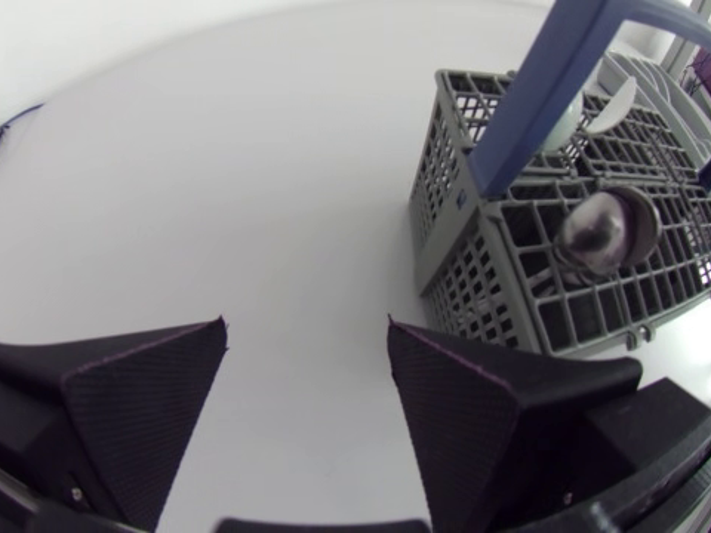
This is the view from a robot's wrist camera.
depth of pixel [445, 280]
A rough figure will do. 169 mm
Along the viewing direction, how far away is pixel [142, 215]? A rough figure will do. 241 mm
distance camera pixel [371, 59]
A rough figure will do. 336 mm
